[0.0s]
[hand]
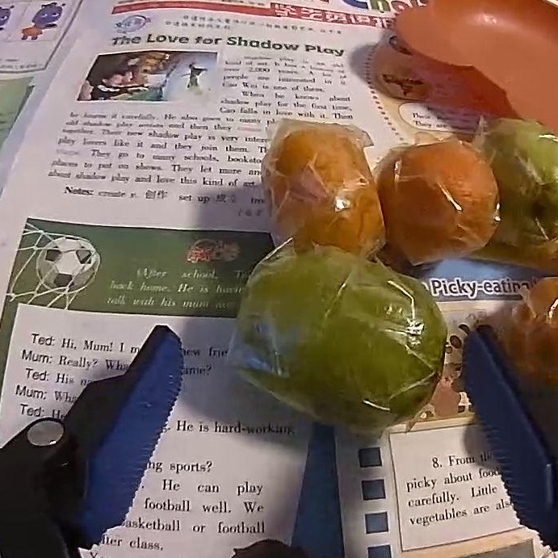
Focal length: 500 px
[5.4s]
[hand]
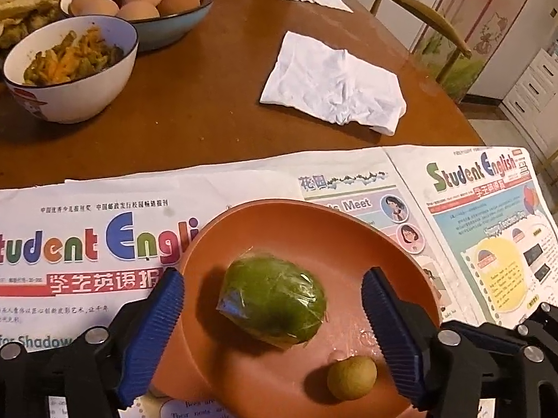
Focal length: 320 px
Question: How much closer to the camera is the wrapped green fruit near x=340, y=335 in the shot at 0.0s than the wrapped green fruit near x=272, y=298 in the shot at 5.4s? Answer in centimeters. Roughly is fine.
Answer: 3 centimeters

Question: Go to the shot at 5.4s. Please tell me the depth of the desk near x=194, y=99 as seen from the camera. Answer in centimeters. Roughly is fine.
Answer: approx. 27 centimeters

